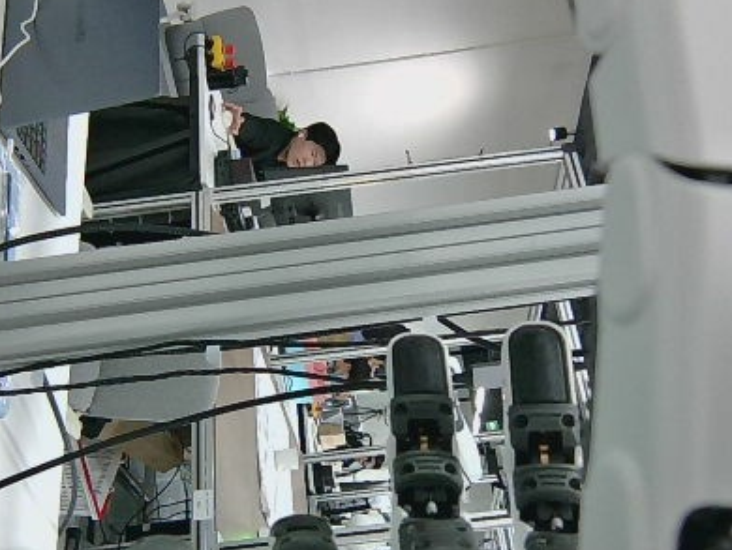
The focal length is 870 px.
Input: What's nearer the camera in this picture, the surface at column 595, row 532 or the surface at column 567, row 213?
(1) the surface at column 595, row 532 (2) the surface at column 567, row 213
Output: 1
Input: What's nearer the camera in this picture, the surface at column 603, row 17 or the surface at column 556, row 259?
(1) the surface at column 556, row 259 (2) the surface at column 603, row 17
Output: 2
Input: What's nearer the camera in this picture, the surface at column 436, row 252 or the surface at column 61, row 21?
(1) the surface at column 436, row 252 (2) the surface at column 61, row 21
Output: 1
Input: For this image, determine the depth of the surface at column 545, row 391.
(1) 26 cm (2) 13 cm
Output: 1
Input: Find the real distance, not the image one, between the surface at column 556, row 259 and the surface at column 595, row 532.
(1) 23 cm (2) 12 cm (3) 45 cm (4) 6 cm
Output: 3
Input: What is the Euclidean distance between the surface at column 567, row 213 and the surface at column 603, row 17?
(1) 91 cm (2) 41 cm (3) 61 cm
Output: 2
